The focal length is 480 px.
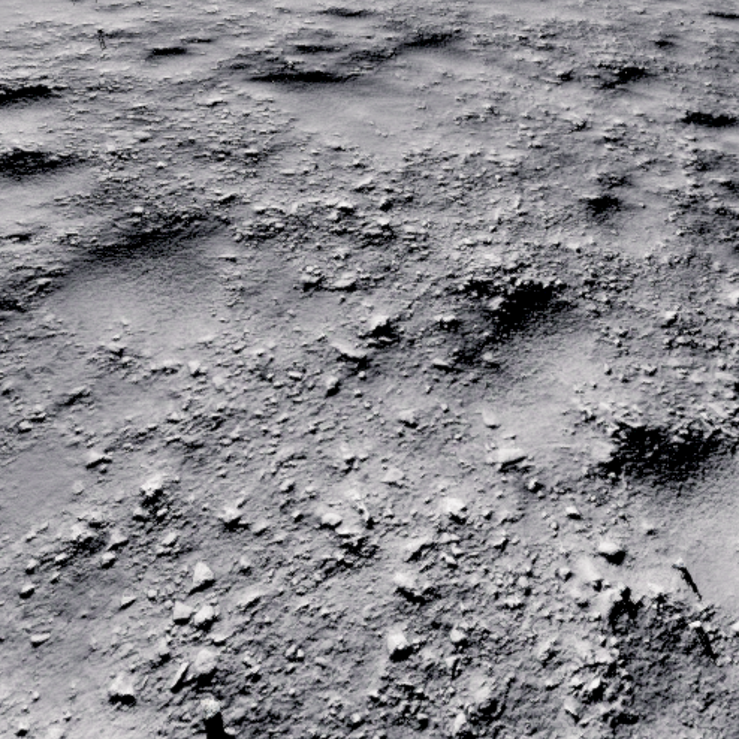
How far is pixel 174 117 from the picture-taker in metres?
3.66

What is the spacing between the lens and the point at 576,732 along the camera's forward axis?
5.30 ft

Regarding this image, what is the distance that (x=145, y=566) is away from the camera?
182 cm

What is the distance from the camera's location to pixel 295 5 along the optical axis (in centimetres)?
544

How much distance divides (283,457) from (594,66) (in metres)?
5.51

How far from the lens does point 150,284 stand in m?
2.62

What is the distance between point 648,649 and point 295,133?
377cm

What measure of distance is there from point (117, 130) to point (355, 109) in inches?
72.8

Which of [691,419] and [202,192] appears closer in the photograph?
[691,419]

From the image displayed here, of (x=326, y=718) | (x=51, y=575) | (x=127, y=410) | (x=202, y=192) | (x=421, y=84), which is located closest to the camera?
(x=326, y=718)

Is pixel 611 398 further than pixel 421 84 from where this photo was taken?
No

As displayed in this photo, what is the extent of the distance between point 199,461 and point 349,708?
1.07m

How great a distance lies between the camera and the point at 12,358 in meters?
2.29

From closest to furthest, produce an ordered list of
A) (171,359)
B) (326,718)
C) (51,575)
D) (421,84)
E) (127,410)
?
(326,718), (51,575), (127,410), (171,359), (421,84)

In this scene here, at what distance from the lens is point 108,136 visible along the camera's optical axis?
3418 mm

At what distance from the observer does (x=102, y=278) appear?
2613 mm

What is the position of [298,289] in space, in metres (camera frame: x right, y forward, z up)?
(-0.40, 2.68, 0.46)

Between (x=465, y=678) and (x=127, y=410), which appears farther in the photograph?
(x=127, y=410)

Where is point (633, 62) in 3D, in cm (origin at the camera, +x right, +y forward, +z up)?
(301, 520, 351)

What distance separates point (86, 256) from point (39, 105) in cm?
188

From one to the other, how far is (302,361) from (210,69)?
3.40 m

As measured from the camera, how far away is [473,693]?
5.43 ft

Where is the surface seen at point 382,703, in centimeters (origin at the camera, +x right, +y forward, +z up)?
(4, 162, -109)
